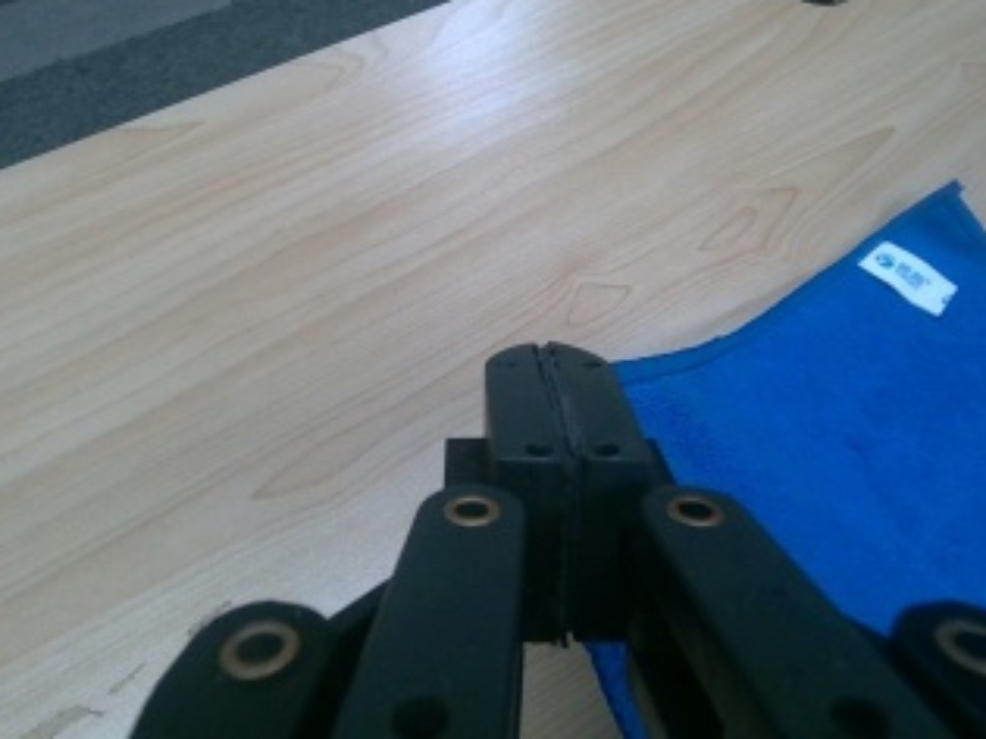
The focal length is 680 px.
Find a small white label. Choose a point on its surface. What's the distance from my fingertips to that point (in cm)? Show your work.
Where the fingertips would meet: pixel (531, 408), depth ≈ 11.4 cm
Small white label: pixel (909, 277), depth ≈ 27.0 cm
Ahead = object depth - fingertip depth = 27.0 - 11.4 = 15.6 cm
Right of the fingertips ≈ 16.4 cm
Down from the fingertips ≈ -4.2 cm
Distance = sqrt(ahead^2 + right^2 + down^2) = sqrt(15.6^2 + 16.4^2 + (-4.2)^2) = 23.0 cm
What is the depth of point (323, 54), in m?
0.321
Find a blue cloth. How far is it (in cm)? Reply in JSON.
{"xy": [909, 443], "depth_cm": 23.6}
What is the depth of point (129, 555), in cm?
20.4
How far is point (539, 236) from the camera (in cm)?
27.4
